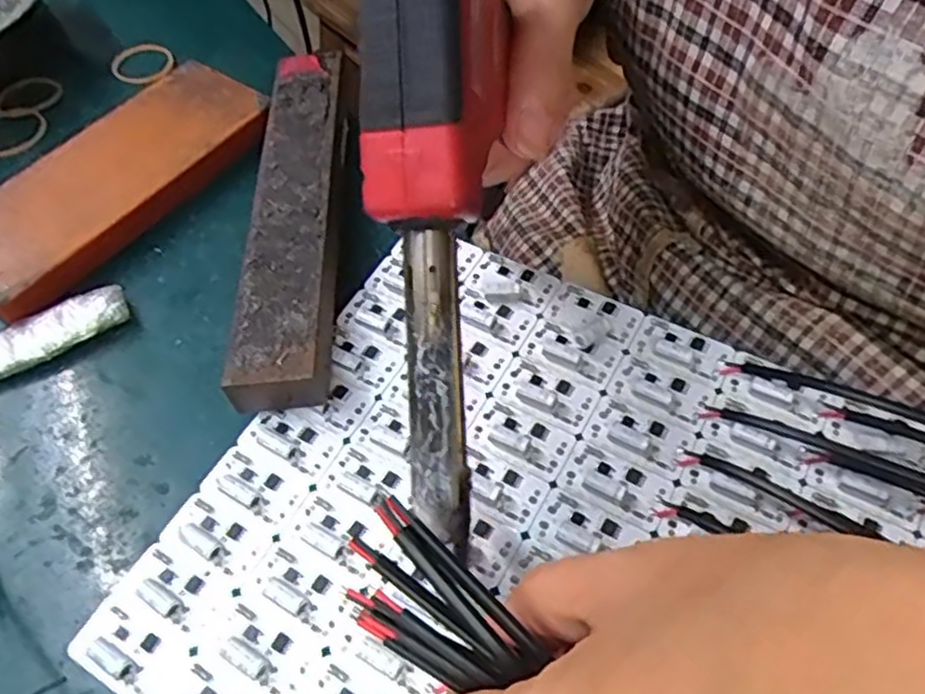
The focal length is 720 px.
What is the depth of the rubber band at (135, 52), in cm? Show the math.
Opposite edges: (113, 75), (172, 53)
Real span: about 3.4 cm
Span in the image = sqrt((172 - 113)^2 + (75 - 53)^2) = 63 px
Distance = focal length * real span / span in the image = 720 * 3.4 / 63 = 38.9 cm
